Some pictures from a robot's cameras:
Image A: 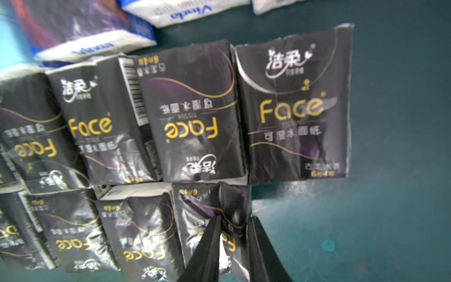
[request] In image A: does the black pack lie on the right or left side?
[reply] Right
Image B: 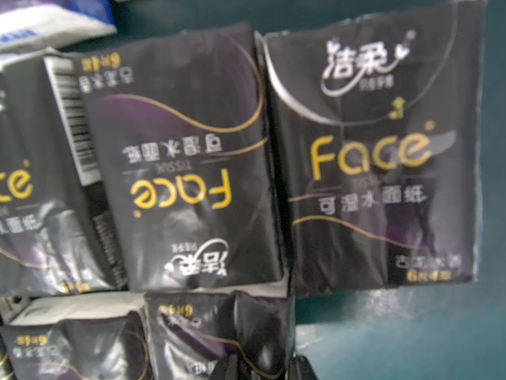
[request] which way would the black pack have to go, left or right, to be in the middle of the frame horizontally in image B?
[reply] Left
